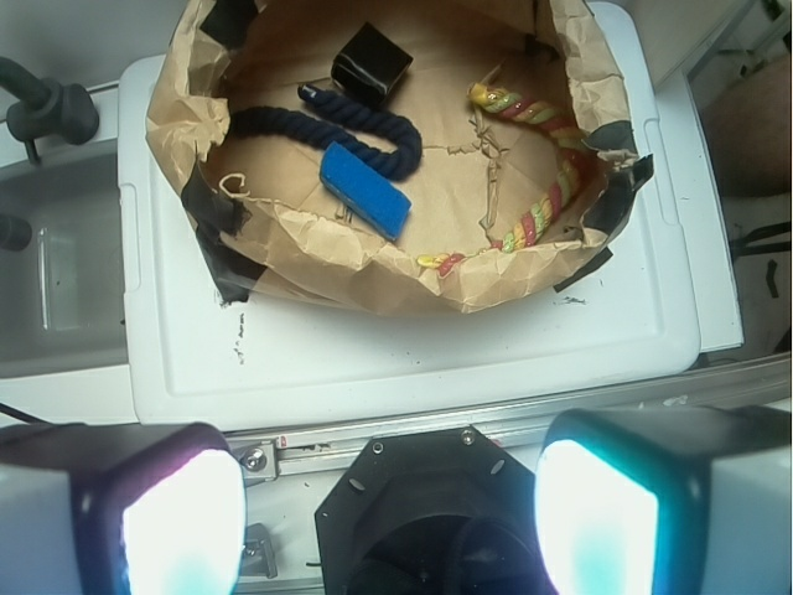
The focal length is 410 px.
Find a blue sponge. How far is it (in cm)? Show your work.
Position in the image: (359, 186)
Opposite edges: (323, 157), (403, 223)
Span in the image = √((403 − 323)² + (223 − 157)²) = 104 px
True span ≈ 7.1 cm
Distance from the camera = focal length × true span ÷ span in the image = 410 × 7.1 ÷ 104 = 28.0 cm
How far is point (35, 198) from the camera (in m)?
0.321
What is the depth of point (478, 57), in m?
0.292
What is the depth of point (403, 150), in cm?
28.8
